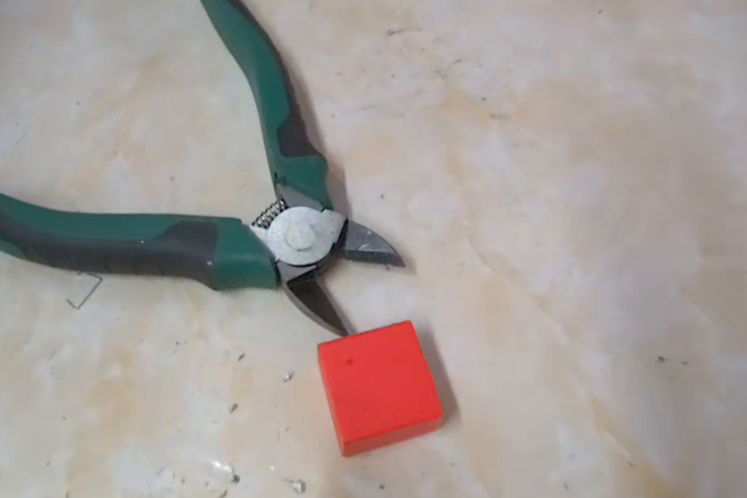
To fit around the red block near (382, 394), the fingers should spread 0.031 m.
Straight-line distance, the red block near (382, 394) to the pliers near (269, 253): 0.056 m.
